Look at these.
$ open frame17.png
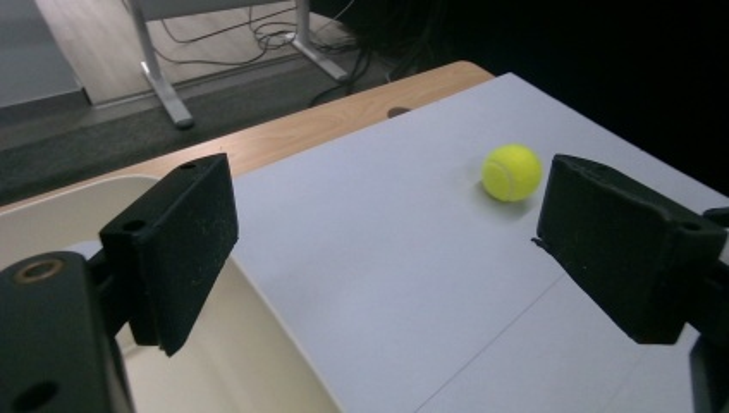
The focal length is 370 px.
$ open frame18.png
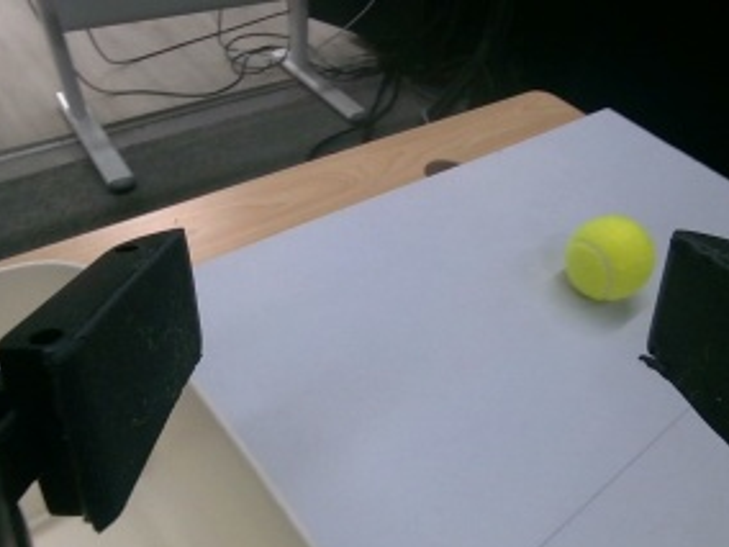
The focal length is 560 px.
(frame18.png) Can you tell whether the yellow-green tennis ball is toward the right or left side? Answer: right
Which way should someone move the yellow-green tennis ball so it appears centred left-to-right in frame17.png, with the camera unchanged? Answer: left
